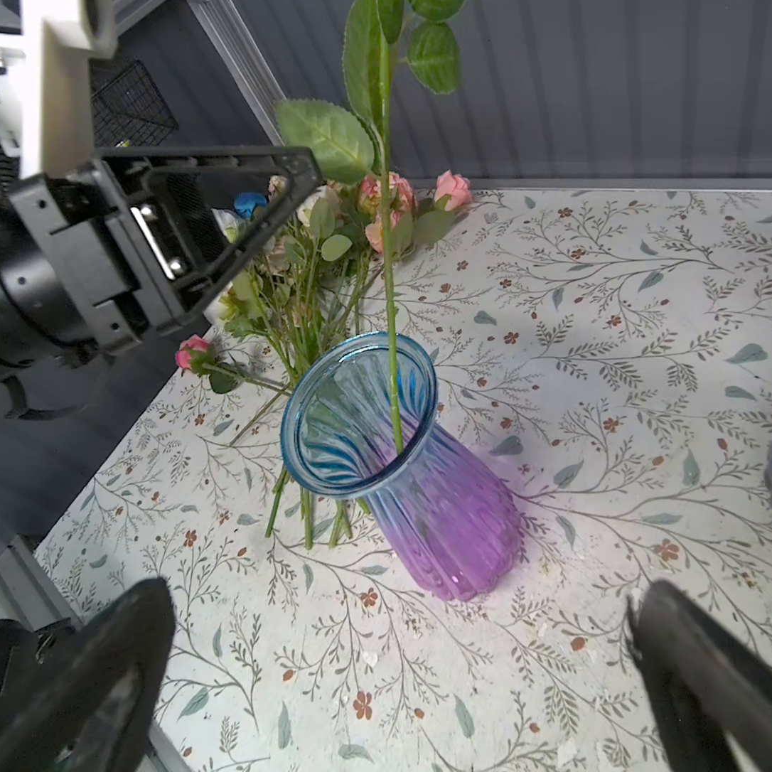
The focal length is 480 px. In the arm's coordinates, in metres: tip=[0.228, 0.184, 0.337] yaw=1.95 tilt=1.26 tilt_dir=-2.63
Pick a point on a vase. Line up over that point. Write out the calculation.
Vase: at (441, 503)
Where the gripper would land: (587, 757)
Error right in the image ≈ -0.047 m
Error up in the image ≈ 0.110 m
Image right, in the arm's axes = (cos(yaw), sin(yaw)) = (cos(1.95), sin(1.95)) = (-0.370, 0.929)
Image up, in the arm's axes = (-sin(yaw), cos(yaw)) = (-0.929, -0.370)
Move = error right × image right + error up × image up = -0.047 × (-0.370, 0.929) + 0.110 × (-0.929, -0.370) = (-0.085, -0.084) m
Goal = tip + move = (0.228, 0.184) + (-0.085, -0.084) = (0.143, 0.100) m
Length of the move = √((-0.085)² + (-0.084)²) = 0.120 m
Lined up already (within 0.02 m)? 0.120 ≥ 0.02, so no
